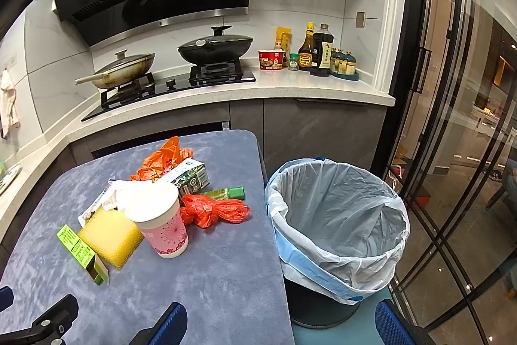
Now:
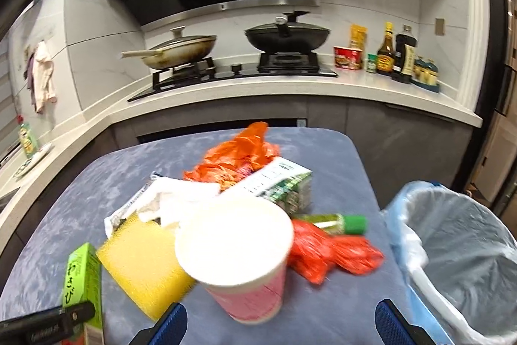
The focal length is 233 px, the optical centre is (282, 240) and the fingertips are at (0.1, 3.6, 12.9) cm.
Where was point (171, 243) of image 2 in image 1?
[124, 220]
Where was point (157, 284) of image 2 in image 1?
[119, 245]
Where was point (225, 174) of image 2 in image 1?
[154, 174]
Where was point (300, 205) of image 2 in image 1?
[200, 186]
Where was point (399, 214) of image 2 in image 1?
[272, 182]
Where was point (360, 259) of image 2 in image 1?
[234, 212]
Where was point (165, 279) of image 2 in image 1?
[124, 241]
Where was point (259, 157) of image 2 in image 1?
[176, 159]
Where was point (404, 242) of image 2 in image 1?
[269, 199]
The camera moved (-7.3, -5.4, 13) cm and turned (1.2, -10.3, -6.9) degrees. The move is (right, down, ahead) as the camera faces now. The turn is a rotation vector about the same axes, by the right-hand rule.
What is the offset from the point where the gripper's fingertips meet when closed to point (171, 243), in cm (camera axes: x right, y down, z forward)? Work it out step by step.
Same point in image 1: (124, 220)
Lens distortion: too large to triangulate
Depth ≈ 20.4 cm
Right of the camera ≈ -10.6 cm
Down from the camera ≈ 0.3 cm
Offset = (right, down, depth) - fingertips = (-10.6, 0.3, 20.4) - (0.1, 3.6, 12.9) = (-10.7, -3.3, 7.5) cm
Between the fingers? no
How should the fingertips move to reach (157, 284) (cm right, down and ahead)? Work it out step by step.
Same point in image 1: (119, 245)
Lens distortion: too large to triangulate
Depth ≈ 17.7 cm
Right of the camera ≈ -10.7 cm
Down from the camera ≈ 3.8 cm
Offset = (right, down, depth) - fingertips = (-10.7, 3.8, 17.7) - (0.1, 3.6, 12.9) = (-10.8, 0.2, 4.8) cm
Between the fingers? no
